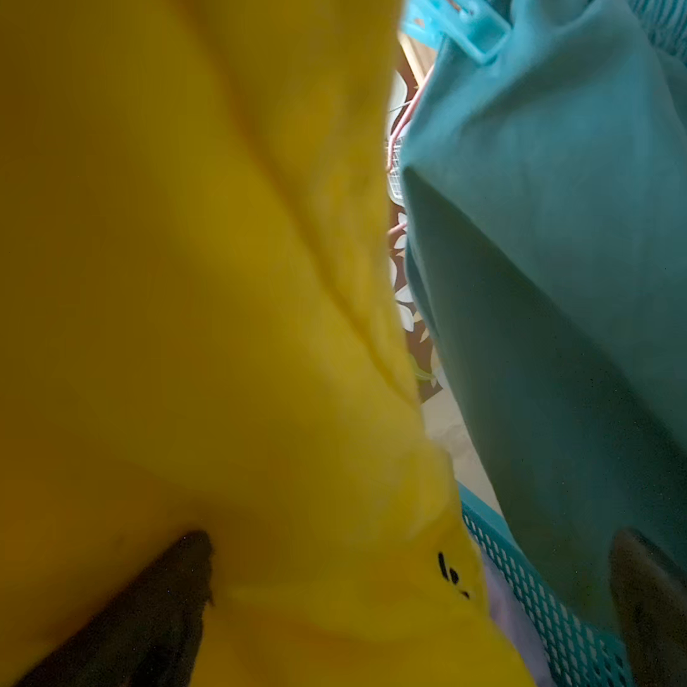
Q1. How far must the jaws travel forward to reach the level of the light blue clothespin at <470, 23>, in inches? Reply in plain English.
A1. About 3.4 inches, forward only.

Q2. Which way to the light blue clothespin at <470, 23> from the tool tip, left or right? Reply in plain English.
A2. Looks like right.

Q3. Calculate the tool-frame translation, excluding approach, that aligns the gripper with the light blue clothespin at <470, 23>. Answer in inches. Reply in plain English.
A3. You'd move 0.7 inches to the right and 4.0 inches up.

